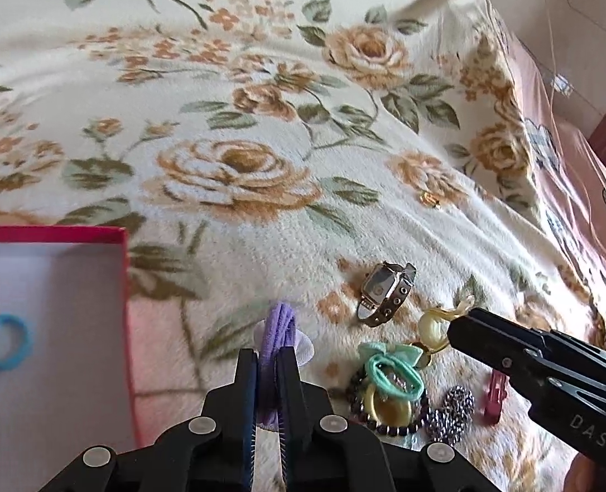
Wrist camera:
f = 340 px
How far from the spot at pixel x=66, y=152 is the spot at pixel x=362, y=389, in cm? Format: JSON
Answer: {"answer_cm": 31.4}
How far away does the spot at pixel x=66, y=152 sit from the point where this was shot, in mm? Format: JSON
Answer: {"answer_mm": 249}
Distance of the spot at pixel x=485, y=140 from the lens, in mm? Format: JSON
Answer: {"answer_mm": 592}
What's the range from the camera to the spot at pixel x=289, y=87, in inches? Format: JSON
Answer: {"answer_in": 18.1}
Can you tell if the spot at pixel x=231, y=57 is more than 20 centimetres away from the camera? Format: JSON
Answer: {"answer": true}
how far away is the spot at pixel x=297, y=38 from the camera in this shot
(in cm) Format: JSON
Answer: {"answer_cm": 47.1}
